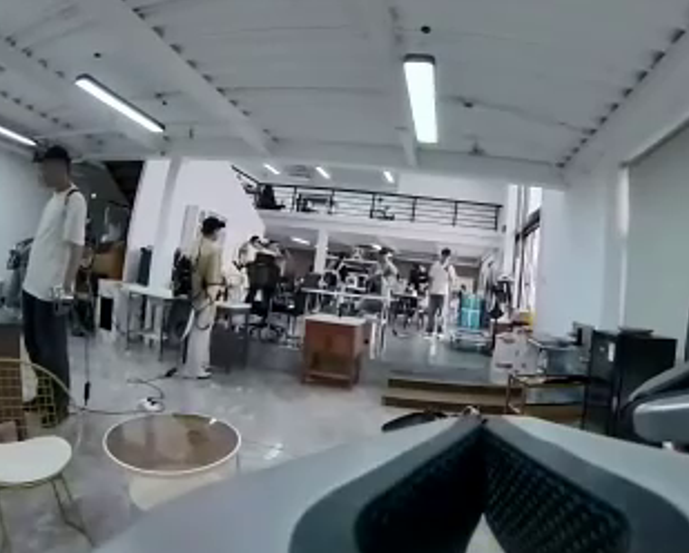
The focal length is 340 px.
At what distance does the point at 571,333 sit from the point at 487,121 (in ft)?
7.561

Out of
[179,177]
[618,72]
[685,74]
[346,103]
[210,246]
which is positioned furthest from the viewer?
[179,177]

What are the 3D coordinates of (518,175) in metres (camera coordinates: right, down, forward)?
(1.981, -1.219, 3.478)

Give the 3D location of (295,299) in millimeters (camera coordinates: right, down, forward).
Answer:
(-653, 309, 4707)

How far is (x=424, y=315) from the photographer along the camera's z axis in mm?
4915

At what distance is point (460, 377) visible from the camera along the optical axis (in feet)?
11.778

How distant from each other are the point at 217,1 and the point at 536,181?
357.6 centimetres

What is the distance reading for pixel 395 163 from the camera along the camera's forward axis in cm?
393.7

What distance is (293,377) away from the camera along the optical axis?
4.176m

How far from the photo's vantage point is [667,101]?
53.28 inches

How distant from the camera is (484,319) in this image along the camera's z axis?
471.1cm

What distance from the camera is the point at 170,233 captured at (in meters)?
5.132

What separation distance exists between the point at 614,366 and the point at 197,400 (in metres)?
3.375

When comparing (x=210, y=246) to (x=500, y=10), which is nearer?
(x=500, y=10)

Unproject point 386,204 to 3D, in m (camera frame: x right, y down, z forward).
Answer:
(0.645, -1.170, 5.405)

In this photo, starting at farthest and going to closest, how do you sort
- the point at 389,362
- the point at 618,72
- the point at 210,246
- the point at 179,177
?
the point at 179,177 > the point at 389,362 > the point at 210,246 > the point at 618,72

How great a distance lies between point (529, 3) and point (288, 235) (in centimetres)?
505.4

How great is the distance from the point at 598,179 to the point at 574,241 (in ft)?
2.638

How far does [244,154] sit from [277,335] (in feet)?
8.017

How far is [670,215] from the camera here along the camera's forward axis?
5.299ft

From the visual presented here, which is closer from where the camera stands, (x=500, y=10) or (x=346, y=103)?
(x=500, y=10)

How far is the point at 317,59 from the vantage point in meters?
2.499

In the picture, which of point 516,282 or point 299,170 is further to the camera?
point 299,170
